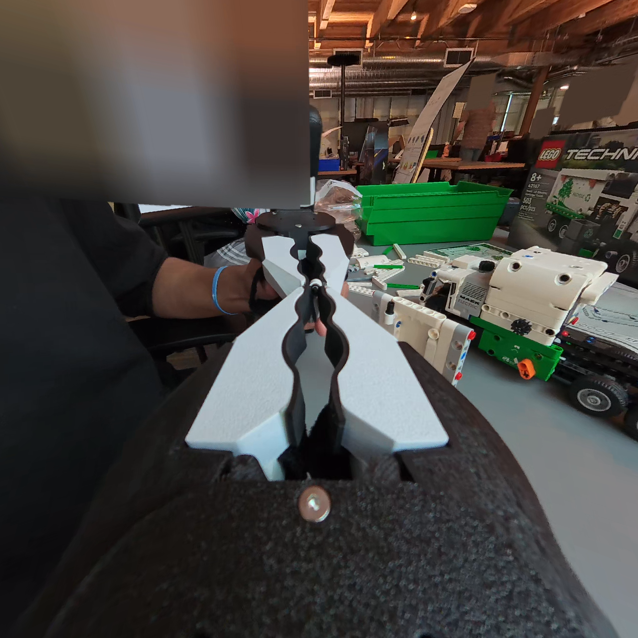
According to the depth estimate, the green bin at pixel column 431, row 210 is 0.547 m from the camera.
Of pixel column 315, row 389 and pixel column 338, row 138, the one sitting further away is pixel column 338, row 138.
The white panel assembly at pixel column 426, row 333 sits 0.181 m from the camera.
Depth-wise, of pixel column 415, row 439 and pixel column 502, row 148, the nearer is pixel column 415, row 439.
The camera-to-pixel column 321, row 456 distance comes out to 0.179 m.
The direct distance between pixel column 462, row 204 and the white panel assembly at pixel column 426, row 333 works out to 0.486 m.
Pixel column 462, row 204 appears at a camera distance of 0.542 m.
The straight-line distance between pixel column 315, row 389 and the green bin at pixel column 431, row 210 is 0.480 m.
